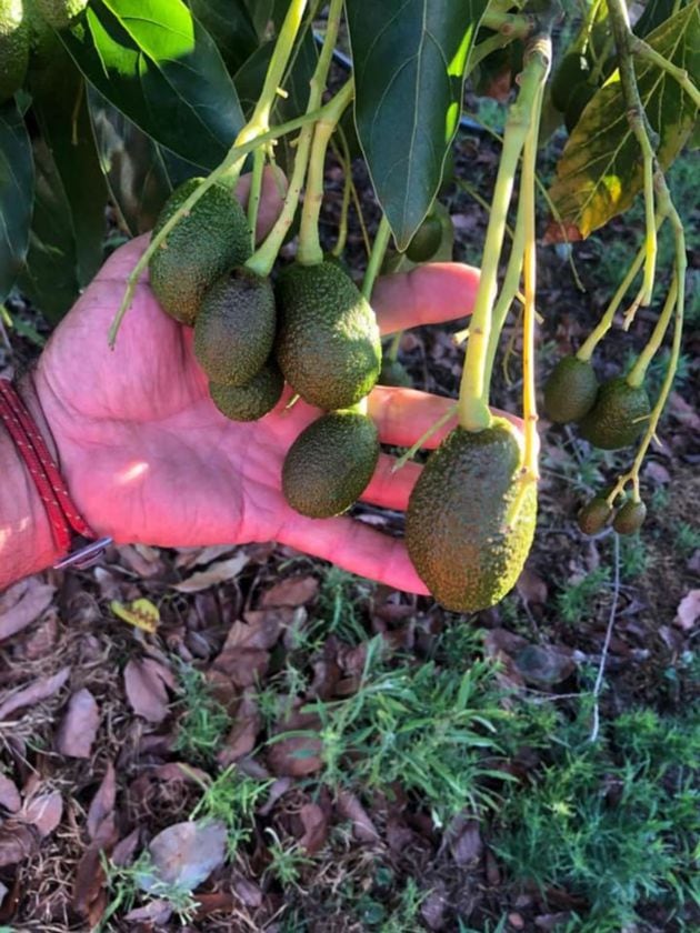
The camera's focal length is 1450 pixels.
How far away from the viewer does the fruit stalk located at (x=496, y=243) sit? Report lengths in centimetres. Just the number.
=> 58.3
Any idea how far the avocado located at (x=472, y=518) is from the fruit stalk located at (x=496, y=243)? Report lengths in centimetres. Just the number.
=> 11.6
Planning a pinch grasp on the avocado located at (x=472, y=518): how wide is it? Report lengths in centimetres. Just the number.
=> 5.4
The fruit stalk located at (x=496, y=243) — how long is it? Report lengths in centimetres. Just the number.
=> 16.1
How long is the avocado located at (x=472, y=518) in reality? Report lengths in centimetres. Just the number.
=> 8.4
